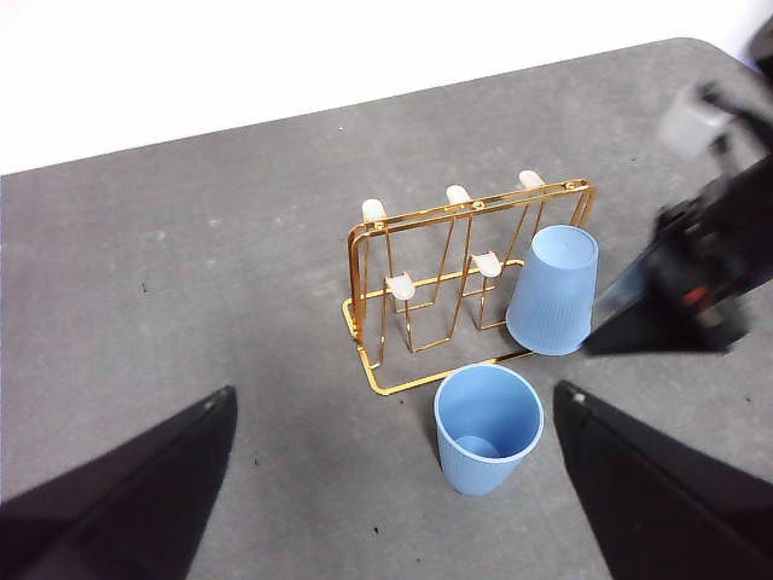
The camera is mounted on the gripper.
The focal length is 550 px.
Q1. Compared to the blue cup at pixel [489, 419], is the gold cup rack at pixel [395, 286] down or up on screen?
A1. Up

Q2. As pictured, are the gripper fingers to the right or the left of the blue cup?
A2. Left

